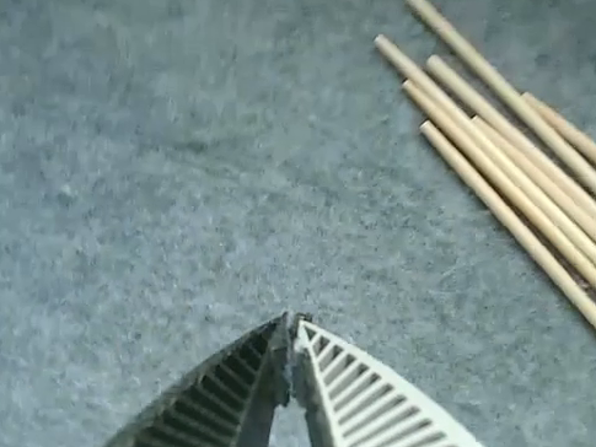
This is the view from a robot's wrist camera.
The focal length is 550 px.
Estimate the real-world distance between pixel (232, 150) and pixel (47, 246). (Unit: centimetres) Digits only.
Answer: 8.5
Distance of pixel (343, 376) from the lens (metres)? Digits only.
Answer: 0.106
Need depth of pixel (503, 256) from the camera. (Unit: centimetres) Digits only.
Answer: 21.7
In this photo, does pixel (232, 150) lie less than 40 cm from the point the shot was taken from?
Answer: Yes.
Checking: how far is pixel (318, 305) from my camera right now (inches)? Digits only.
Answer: 8.5
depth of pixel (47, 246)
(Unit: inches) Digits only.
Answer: 9.1
